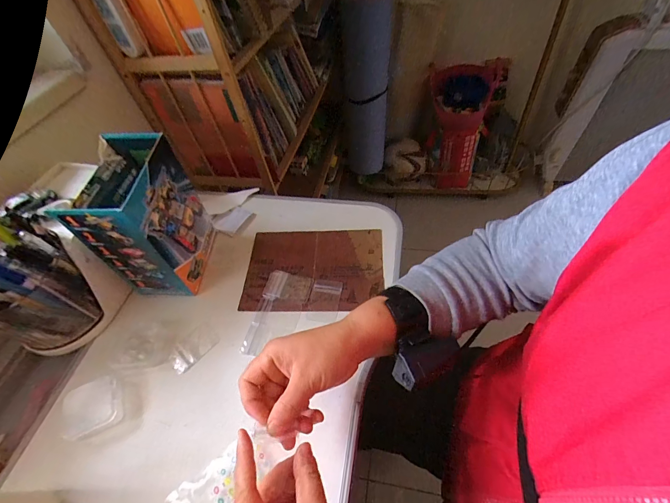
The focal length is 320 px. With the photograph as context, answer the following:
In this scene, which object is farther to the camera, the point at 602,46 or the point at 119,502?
the point at 602,46

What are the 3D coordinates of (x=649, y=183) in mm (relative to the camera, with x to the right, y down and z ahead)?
(200, -43, 202)

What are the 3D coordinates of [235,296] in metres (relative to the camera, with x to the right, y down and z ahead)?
(-0.138, 0.062, 0.448)

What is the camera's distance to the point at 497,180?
150.8cm

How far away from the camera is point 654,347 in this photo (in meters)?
0.175

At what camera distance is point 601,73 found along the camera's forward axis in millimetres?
1013

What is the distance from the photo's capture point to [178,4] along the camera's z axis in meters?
0.505

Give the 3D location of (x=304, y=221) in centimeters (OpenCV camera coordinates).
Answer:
(-5.1, -5.1, 54.7)

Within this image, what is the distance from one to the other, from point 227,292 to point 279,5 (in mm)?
694

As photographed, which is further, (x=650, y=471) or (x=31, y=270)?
(x=31, y=270)

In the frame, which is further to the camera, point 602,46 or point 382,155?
point 382,155

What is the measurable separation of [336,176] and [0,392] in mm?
1225

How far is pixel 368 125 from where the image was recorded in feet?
4.157

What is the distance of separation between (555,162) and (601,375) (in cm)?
153.2

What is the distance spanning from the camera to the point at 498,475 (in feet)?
1.043

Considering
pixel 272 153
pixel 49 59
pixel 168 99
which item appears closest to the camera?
pixel 49 59

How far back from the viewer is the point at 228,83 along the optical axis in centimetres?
58.1

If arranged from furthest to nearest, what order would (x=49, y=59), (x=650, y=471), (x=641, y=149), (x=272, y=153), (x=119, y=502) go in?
(x=272, y=153) > (x=49, y=59) > (x=119, y=502) > (x=641, y=149) > (x=650, y=471)

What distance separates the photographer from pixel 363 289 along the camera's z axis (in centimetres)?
43.6

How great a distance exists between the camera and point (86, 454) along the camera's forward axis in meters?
0.349

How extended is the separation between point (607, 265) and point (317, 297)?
1.011 feet

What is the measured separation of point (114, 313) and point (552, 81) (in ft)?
4.301

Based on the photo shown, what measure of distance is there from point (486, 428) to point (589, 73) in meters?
1.187
